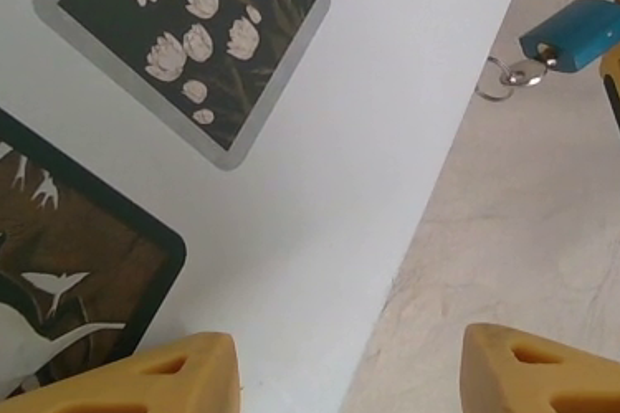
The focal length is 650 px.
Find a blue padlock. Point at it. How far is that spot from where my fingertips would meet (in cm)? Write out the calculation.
Where the fingertips would meet: at (342, 354), depth ≈ 9.4 cm
Blue padlock: at (587, 25), depth ≈ 18.8 cm
Ahead = object depth - fingertip depth = 18.8 - 9.4 = 9.4 cm
Right of the fingertips ≈ 7.2 cm
Down from the fingertips ≈ -6.2 cm
Straight-line distance = √(ahead² + right² + down²) = √(9.4² + 7.2² + (-6.2)²) = 13.4 cm
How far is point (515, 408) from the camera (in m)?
0.067
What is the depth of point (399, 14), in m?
0.129
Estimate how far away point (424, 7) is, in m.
0.135
